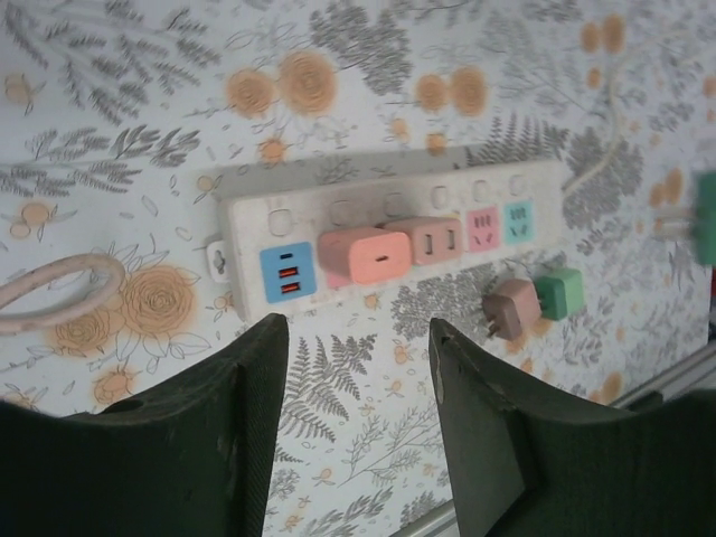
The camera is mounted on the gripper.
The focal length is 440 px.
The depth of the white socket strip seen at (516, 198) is 0.37 m.
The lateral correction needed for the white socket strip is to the right.
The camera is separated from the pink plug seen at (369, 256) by 0.25 m.
